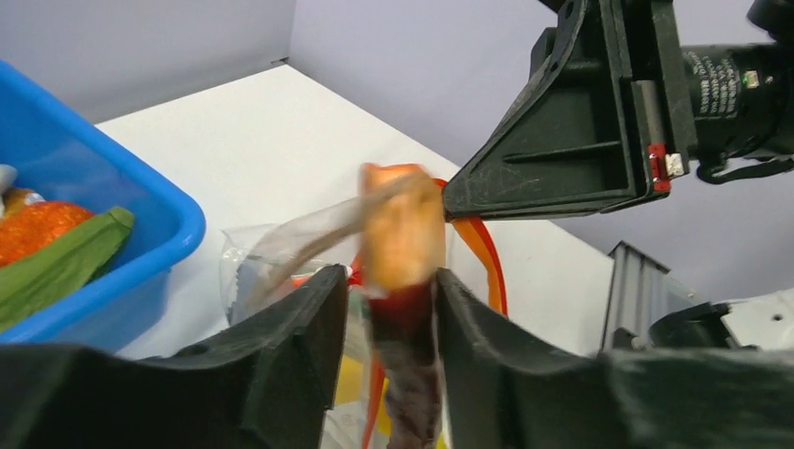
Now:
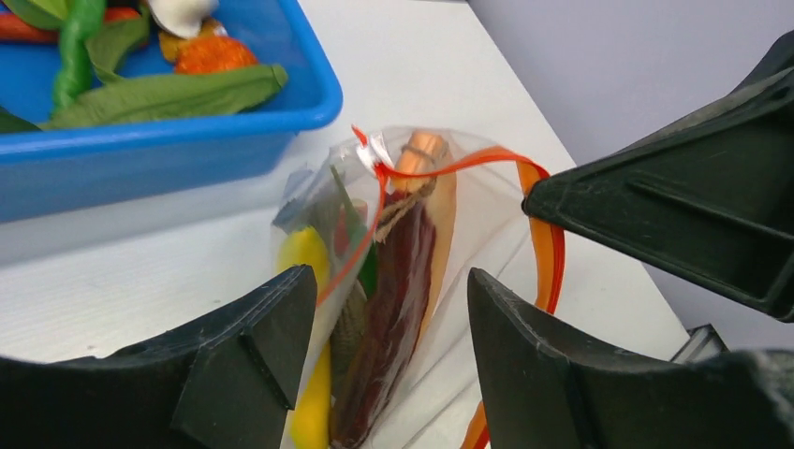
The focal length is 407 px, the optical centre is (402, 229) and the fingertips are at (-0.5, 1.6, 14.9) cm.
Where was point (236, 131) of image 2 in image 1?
[98, 301]
